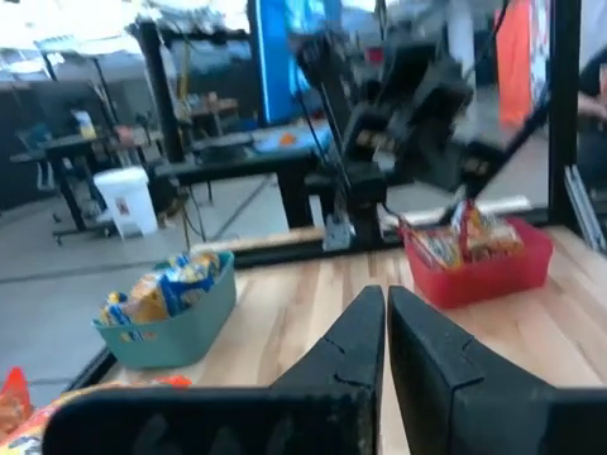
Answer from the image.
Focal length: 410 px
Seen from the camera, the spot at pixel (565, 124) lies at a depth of 0.64 m.
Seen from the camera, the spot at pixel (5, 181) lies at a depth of 4.92 m.
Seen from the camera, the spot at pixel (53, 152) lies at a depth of 4.20 m.
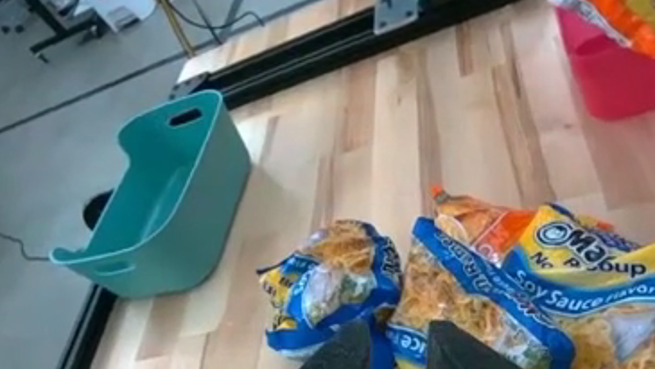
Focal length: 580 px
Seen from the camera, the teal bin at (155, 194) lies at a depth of 0.65 m.
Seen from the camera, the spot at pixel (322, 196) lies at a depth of 0.53 m.
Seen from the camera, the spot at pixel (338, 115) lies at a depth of 0.61 m.
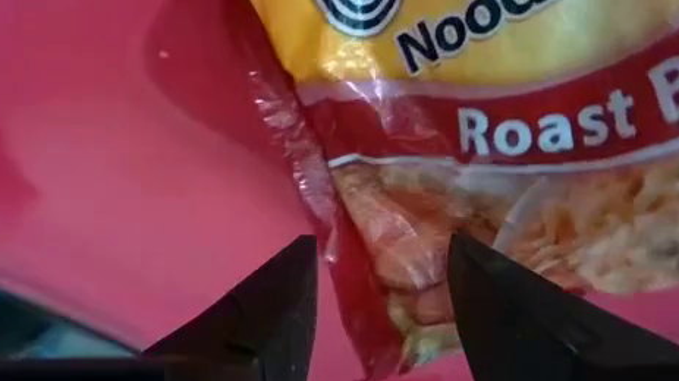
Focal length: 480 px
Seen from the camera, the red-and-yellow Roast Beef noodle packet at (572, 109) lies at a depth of 0.09 m.
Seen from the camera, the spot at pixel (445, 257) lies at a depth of 0.12 m.
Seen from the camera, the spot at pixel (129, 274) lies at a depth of 0.19 m.
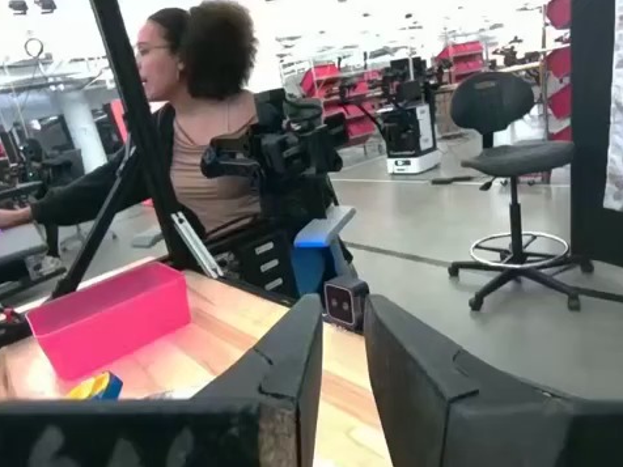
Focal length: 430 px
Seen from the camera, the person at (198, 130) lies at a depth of 0.85 m.
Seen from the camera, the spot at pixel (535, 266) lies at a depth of 1.76 m.
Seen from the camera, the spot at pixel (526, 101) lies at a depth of 1.67 m.
